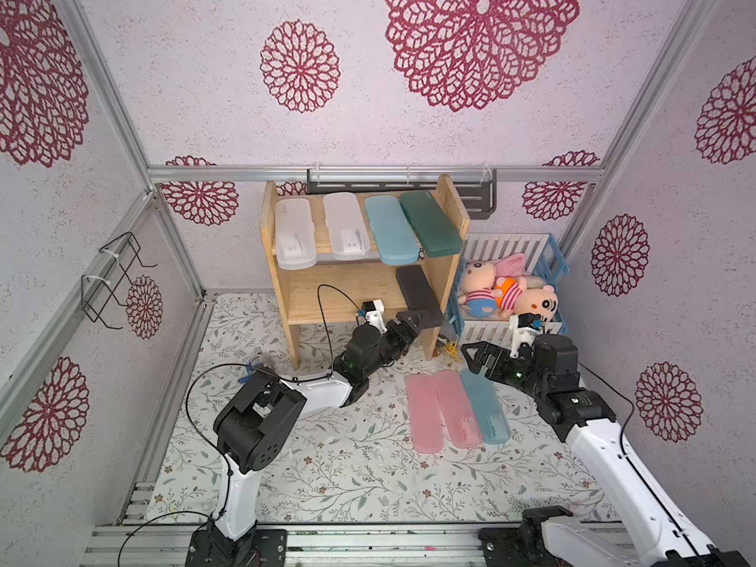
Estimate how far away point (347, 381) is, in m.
0.706
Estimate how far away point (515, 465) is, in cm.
87.2
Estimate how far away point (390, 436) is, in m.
0.917
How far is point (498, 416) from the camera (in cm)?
93.0
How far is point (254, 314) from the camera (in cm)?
118.0
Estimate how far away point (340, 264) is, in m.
1.011
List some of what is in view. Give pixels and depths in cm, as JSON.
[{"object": "black pencil case", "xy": [424, 310], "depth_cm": 83.7}, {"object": "pink plush doll", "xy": [481, 293], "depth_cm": 105.4}, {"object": "dark green pencil case", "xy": [437, 236], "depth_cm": 71.3}, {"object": "teal pencil case on top", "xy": [397, 245], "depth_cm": 70.3}, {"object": "wooden two-tier shelf", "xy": [447, 194], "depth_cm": 77.3}]
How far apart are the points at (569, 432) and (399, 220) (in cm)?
48.8
